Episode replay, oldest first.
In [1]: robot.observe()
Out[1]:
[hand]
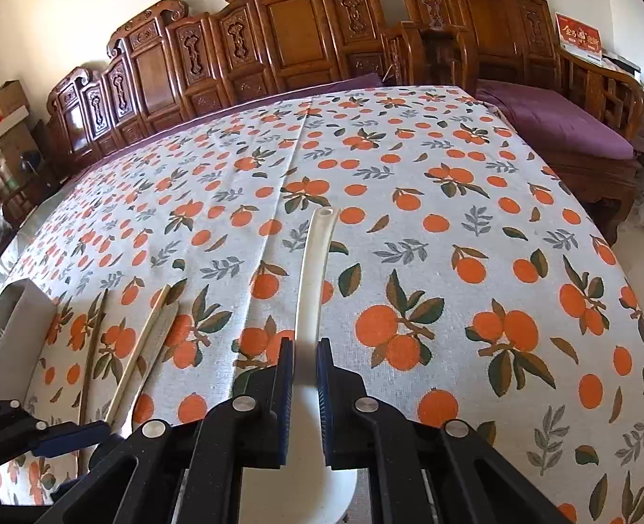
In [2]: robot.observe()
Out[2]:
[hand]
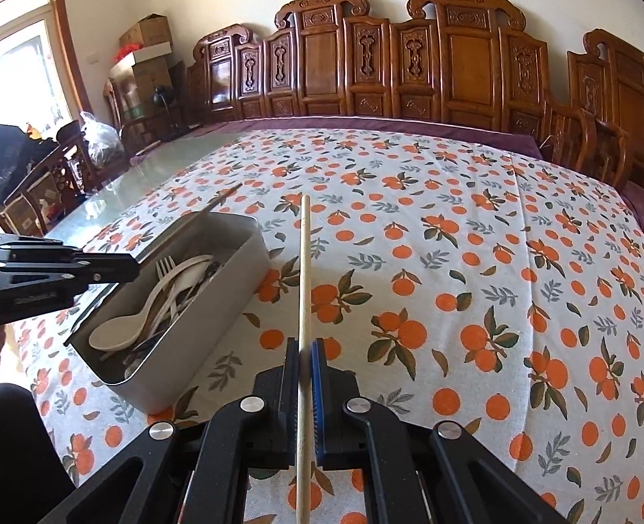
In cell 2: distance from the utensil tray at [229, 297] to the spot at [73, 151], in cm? ~189.4 cm
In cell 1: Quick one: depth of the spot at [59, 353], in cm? ~18.9 cm
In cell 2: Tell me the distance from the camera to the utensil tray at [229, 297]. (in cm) ~24.4 cm
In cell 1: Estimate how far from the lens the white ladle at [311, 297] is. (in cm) ~12.8 cm
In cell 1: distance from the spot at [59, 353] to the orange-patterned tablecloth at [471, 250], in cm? ~37.7 cm
